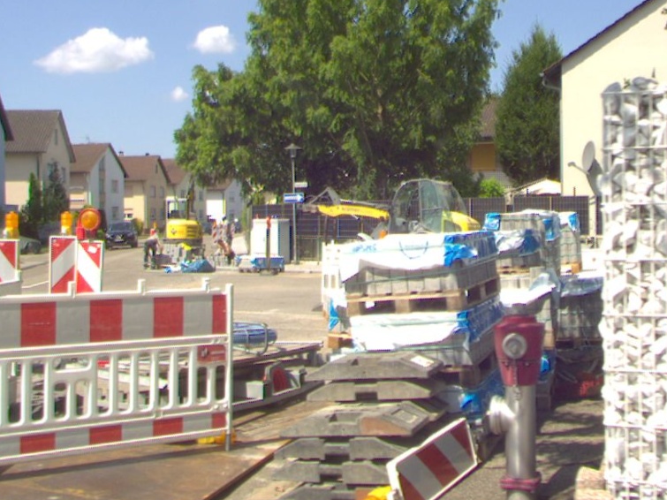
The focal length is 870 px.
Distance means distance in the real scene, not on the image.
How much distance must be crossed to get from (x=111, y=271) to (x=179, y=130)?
27.8 metres

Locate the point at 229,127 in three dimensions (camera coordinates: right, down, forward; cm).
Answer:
(-398, -457, 3363)

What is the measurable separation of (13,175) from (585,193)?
48686 millimetres

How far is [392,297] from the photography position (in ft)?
18.6

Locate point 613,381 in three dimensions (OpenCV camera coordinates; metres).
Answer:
(2.61, 1.16, 8.00)

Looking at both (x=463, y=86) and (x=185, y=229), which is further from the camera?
(x=185, y=229)

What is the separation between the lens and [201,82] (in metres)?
34.5

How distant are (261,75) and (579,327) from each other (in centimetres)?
2363

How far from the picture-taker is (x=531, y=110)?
1580 inches

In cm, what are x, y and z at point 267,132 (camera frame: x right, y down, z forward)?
(-281, -493, 3746)

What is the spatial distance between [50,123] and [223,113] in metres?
39.0

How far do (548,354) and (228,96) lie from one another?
29.0 metres

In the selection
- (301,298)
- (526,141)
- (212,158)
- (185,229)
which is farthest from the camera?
(526,141)

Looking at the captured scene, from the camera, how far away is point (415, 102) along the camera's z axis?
30.8 meters

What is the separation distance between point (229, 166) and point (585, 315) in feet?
85.4

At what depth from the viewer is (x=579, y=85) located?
2875 cm

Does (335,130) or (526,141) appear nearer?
(335,130)

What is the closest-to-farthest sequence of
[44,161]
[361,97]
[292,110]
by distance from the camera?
[361,97]
[292,110]
[44,161]

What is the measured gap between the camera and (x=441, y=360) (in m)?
5.51

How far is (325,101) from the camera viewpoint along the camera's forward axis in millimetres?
34724

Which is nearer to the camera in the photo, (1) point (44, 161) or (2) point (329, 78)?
(2) point (329, 78)

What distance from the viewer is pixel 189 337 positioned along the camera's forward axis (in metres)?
5.78

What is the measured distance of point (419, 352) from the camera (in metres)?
5.55
